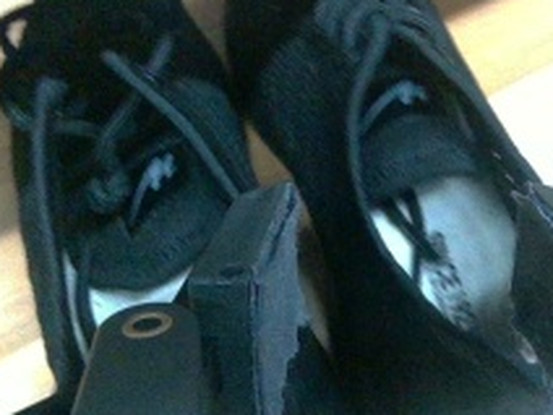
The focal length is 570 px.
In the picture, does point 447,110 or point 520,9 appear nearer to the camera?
point 447,110

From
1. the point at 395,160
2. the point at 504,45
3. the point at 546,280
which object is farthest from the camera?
the point at 504,45

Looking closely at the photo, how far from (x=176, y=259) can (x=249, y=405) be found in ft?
0.409

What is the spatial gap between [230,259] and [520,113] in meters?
0.248

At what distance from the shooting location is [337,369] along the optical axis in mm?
213

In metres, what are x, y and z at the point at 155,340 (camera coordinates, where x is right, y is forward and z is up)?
(-0.014, 0.072, -0.016)

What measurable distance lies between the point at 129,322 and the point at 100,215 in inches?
5.15

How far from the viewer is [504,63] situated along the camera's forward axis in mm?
298

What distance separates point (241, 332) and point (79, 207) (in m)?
0.139

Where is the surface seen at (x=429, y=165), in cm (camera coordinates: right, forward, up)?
(5.1, 18.4, 1.4)

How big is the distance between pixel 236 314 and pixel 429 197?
12.3 cm

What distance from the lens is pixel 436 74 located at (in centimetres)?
19.1

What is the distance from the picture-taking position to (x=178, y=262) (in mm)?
199

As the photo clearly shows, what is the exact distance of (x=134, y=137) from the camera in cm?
20.2

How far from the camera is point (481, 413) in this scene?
0.545 ft

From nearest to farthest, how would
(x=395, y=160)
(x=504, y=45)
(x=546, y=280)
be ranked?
(x=546, y=280), (x=395, y=160), (x=504, y=45)

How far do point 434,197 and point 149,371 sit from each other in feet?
0.446

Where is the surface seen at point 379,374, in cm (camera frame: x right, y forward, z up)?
(3.5, 18.6, -5.6)

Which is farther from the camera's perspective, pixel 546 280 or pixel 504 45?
pixel 504 45

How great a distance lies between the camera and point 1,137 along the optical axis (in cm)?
29.6

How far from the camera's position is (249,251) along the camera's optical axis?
0.081m

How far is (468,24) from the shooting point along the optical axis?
31.5cm
